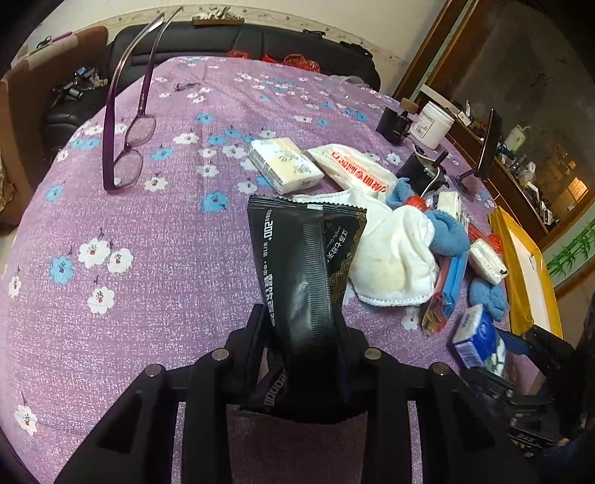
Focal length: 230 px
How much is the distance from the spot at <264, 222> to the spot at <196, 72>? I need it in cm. About 44.9 cm.
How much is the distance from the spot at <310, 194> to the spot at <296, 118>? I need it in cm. About 16.4 cm.
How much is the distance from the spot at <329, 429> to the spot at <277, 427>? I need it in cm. About 3.1 cm.
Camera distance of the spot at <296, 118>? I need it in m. That's 0.293 m.
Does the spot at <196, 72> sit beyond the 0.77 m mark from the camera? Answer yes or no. no
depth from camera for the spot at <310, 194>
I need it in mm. The camera is 209 mm from the spot at <310, 194>.
